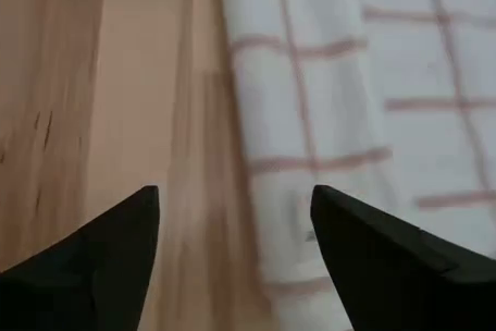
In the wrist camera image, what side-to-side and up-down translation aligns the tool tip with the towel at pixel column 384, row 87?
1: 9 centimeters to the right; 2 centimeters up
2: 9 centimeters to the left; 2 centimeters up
1
